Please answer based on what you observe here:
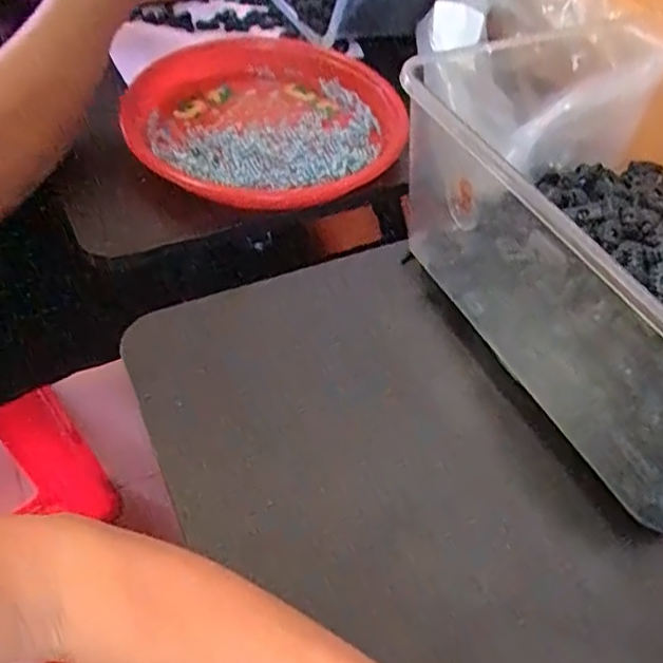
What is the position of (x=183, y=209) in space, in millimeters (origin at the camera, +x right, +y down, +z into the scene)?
(-115, -94, 497)

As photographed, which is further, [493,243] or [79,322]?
[79,322]

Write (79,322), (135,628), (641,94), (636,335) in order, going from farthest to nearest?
(79,322), (641,94), (636,335), (135,628)

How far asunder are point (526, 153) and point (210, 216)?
0.251 metres

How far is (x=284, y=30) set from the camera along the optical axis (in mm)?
768

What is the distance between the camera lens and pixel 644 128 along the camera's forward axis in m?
0.568

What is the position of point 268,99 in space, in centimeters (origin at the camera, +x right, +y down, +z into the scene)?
(-6.2, -23.0, 63.8)

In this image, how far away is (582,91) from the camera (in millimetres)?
496

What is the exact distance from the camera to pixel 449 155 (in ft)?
1.504

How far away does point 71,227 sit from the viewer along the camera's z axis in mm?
469

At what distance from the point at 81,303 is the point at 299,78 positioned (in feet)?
1.005

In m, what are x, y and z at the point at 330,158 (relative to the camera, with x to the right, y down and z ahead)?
(0.000, -0.152, 0.566)

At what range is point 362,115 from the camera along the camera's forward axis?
0.604m

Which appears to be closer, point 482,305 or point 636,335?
point 636,335

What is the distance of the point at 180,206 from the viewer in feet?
1.631

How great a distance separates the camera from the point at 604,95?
49.8cm

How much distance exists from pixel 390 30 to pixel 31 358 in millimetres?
521

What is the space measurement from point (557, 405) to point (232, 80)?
467 millimetres

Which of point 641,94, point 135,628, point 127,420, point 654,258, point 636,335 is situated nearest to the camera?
point 135,628

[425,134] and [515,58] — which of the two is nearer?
[425,134]

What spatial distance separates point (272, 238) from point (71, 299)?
191 millimetres

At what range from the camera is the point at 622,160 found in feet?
1.907

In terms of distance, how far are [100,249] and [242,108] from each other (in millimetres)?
219
